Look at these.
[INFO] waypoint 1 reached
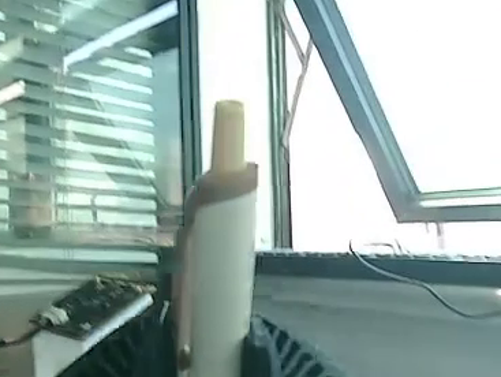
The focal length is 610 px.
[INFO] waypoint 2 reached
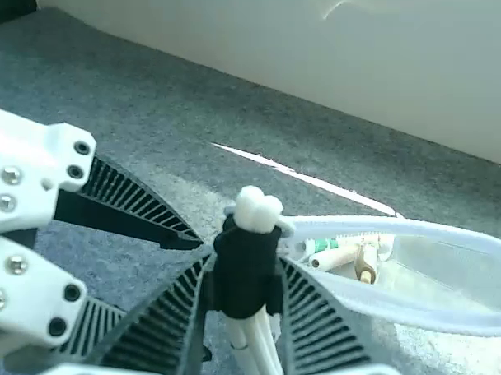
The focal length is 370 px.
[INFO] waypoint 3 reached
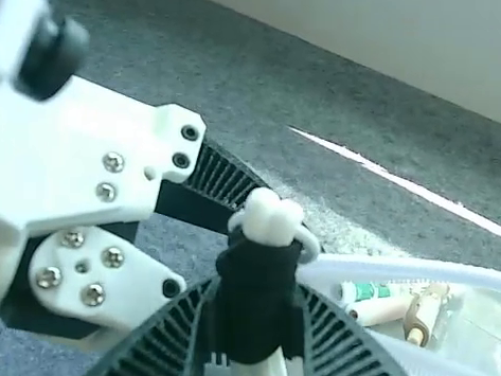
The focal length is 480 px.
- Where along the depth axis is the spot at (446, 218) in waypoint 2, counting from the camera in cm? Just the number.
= 37.7
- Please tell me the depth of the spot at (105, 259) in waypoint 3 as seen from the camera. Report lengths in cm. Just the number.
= 12.5
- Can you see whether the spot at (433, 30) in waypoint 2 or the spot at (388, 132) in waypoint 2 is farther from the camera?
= spot at (388, 132) in waypoint 2
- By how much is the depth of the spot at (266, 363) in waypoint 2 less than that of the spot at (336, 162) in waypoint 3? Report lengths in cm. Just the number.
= 30.7
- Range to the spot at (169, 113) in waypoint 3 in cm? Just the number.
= 14.9
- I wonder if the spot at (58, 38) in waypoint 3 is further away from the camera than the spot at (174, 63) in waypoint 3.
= No.
